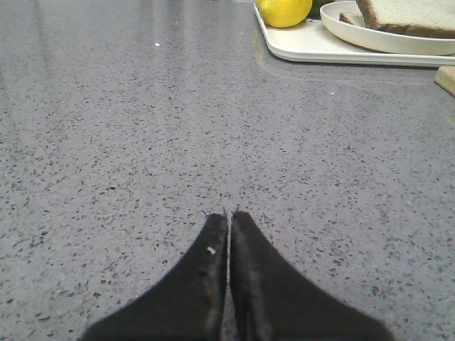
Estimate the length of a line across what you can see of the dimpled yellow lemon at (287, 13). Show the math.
Real span: about 6.6 cm
Endpoints: (260, 13), (308, 13)
Span in the image = 308 - 260 = 48 px
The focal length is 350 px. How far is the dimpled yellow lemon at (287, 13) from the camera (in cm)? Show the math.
Depth = focal length * real span / span in the image = 350 * 6.6 / 48 = 48.1 cm
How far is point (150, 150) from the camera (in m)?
0.234
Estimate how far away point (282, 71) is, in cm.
36.7
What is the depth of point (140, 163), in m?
0.221
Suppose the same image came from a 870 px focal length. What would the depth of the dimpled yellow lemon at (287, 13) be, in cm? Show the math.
Depth = focal length * real span / span in the image = 870 * 6.6 / 48 = 119.6 cm
